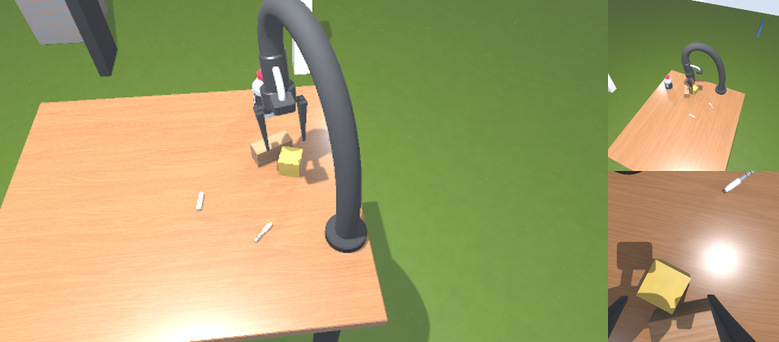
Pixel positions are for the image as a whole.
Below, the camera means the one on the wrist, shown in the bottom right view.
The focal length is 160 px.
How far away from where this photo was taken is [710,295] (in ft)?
0.499

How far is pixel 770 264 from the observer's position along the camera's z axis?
0.246 meters

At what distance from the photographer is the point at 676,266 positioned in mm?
237

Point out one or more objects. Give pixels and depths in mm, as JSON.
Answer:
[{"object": "block", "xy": [664, 285], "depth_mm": 186}, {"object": "plug", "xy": [737, 181], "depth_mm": 235}]

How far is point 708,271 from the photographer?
0.240 meters

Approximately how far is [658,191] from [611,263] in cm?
13.2

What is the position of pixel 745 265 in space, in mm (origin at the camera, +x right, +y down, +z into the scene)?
(79, 13, 244)

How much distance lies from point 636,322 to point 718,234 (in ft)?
0.602

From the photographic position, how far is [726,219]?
24.3cm

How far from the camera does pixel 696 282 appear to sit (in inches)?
9.40

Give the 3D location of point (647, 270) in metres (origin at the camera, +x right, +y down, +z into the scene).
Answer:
(-0.070, 0.021, 0.234)

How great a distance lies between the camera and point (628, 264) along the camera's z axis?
0.761 ft

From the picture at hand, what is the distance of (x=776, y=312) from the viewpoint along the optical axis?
0.808 ft
